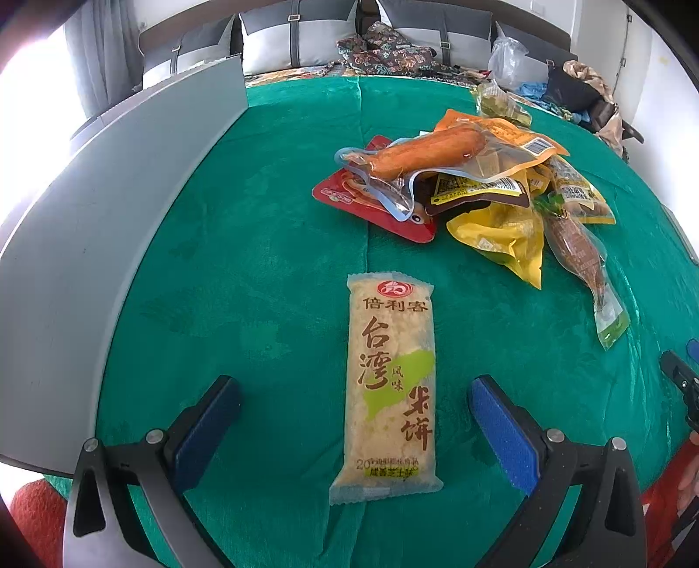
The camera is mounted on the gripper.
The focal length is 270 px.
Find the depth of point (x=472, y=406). Roughly 10.4 cm.
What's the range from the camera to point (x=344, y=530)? Somewhere near 8.2 cm.
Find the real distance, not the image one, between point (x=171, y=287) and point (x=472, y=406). Roughly 18.2 cm.
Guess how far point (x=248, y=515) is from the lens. 8.4 cm, roughly.
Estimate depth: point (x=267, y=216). 17.3 cm from the camera.
